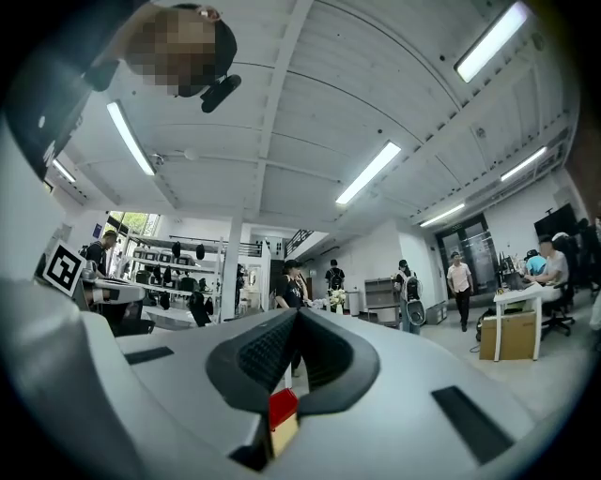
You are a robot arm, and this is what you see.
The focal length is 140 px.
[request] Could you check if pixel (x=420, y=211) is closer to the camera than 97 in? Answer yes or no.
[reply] no
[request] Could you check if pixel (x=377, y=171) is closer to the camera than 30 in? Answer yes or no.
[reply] no
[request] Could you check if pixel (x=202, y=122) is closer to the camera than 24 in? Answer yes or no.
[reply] no
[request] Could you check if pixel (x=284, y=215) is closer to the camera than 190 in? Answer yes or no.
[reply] yes
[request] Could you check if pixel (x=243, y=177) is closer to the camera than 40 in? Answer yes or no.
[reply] no
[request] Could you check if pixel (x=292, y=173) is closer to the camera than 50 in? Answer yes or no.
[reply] no
